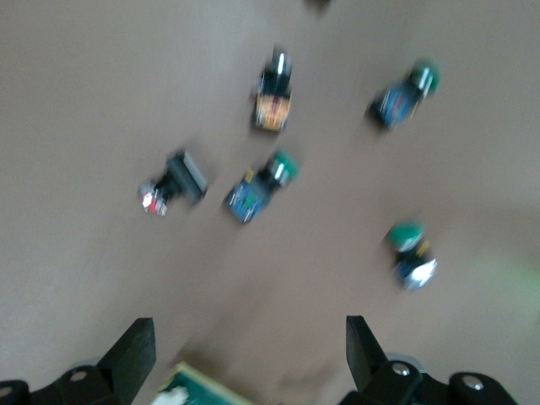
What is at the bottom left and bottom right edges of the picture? They are the black fingers of a gripper.
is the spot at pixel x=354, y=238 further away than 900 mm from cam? no
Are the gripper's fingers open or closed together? The gripper's fingers are open, with a gap between them.
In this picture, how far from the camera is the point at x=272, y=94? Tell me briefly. Approximately 327 mm.
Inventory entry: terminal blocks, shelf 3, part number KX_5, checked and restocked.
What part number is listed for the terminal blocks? KX_5
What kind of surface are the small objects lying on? A plain grey-beige surface
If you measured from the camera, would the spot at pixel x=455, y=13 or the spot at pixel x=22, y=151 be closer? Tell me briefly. the spot at pixel x=22, y=151
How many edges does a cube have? Twelve edges
